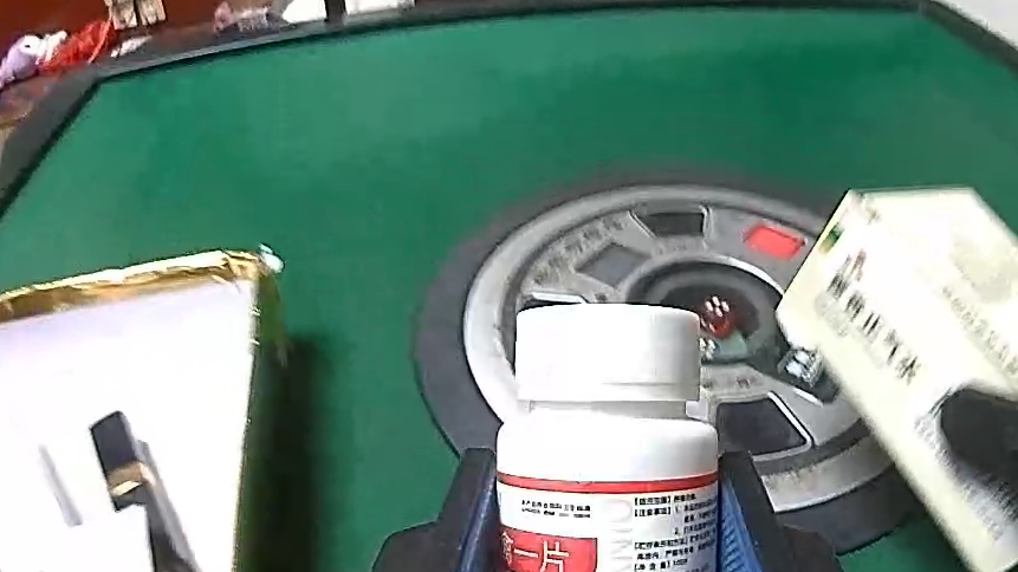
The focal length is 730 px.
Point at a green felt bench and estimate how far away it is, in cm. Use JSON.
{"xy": [330, 190], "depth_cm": 35.8}
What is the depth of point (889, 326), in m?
0.18
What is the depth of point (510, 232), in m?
0.33
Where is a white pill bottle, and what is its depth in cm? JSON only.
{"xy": [605, 520], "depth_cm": 9.5}
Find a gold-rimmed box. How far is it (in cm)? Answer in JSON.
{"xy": [20, 304], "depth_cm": 22.6}
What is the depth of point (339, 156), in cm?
38.7
